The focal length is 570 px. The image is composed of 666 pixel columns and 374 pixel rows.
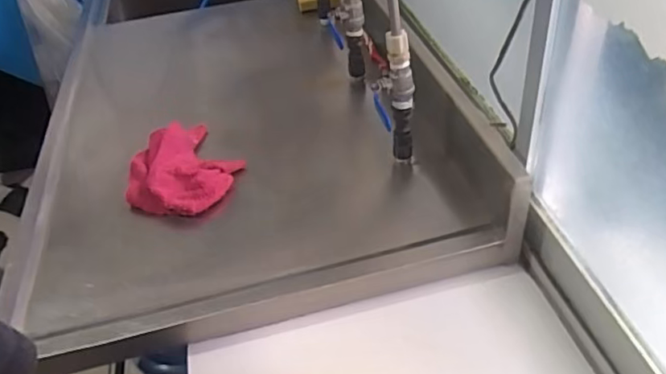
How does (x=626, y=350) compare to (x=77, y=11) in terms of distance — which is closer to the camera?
(x=626, y=350)

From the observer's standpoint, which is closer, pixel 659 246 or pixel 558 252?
pixel 659 246

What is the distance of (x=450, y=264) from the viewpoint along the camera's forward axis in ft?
2.252

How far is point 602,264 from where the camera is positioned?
0.576 m

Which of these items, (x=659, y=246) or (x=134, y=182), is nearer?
(x=659, y=246)

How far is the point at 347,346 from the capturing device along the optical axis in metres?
0.650

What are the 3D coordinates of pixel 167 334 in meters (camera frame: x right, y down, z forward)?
(-0.182, 0.163, 0.642)

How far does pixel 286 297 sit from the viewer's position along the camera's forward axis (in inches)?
25.92

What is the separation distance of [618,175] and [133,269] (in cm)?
56.9

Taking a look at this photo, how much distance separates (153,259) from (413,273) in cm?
33.0

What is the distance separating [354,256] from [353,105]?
1.360 feet

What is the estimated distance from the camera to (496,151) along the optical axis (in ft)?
2.198

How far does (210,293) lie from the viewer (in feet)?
2.198

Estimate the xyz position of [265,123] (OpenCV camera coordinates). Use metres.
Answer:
(-0.117, -0.111, 0.983)

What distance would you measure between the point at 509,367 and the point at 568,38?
34.9 centimetres

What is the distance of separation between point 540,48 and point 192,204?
47.9 cm

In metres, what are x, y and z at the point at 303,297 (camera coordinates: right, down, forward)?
(-0.034, 0.126, 0.663)

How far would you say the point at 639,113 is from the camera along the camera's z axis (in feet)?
1.546

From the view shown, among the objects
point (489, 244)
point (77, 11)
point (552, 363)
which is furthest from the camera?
point (77, 11)

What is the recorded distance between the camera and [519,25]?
62.8cm

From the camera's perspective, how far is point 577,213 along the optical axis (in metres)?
0.606

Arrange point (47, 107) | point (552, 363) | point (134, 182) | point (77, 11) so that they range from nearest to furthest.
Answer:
point (552, 363), point (134, 182), point (77, 11), point (47, 107)

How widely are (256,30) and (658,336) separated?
0.987 m
